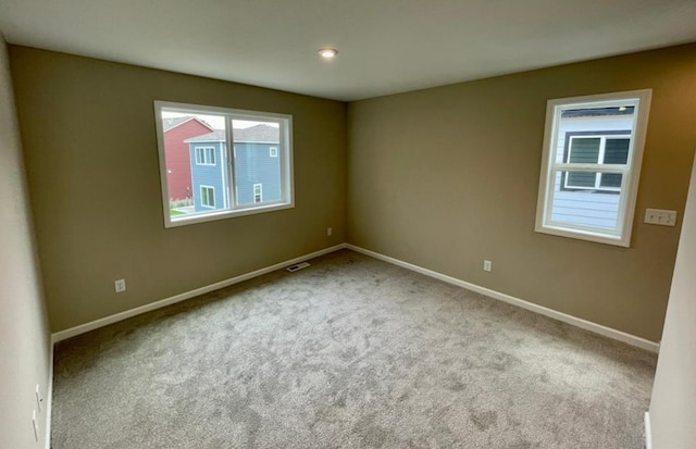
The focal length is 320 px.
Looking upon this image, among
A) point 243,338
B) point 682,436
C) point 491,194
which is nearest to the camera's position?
point 682,436

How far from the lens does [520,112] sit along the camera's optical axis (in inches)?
123

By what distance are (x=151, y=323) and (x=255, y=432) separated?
1.77 metres

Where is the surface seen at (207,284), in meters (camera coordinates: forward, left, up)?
(3.69, 1.63, -0.69)

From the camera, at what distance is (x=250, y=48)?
2.44 meters

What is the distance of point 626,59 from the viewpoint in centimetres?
253

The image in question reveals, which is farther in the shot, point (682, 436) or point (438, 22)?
point (438, 22)

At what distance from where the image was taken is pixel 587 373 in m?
2.34

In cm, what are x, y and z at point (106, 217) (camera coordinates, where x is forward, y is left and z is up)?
(288, 218, 6)

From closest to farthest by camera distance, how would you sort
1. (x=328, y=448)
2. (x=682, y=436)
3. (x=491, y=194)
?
1. (x=682, y=436)
2. (x=328, y=448)
3. (x=491, y=194)

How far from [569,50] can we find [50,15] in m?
3.49

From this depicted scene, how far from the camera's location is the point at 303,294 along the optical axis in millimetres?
3635

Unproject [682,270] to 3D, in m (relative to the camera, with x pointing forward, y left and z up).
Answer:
(1.62, -1.69, -0.23)

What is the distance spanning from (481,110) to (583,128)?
947mm

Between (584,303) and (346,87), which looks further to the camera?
(346,87)

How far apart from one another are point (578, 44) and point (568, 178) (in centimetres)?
120

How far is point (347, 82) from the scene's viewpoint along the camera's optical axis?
140 inches

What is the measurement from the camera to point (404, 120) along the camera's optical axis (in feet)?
13.7

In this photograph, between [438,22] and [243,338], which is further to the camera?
[243,338]

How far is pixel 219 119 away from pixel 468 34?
2740 mm

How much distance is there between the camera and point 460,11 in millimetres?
1798

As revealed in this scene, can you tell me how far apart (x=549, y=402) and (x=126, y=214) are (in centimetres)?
372

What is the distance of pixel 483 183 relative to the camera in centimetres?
352
